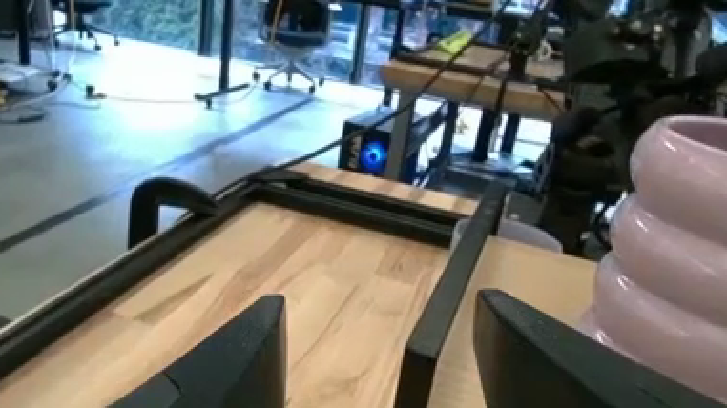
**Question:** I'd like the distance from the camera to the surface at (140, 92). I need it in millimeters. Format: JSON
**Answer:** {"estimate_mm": 4305}

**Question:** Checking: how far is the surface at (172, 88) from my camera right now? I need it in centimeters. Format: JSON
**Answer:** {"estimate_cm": 447.4}

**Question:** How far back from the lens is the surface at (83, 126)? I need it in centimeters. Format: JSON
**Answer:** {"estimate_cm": 351.0}

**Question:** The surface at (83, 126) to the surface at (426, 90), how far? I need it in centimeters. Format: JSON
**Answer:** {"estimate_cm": 232.6}

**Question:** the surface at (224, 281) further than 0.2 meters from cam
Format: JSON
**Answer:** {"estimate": true}

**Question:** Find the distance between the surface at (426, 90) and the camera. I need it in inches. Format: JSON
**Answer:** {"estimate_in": 82.8}

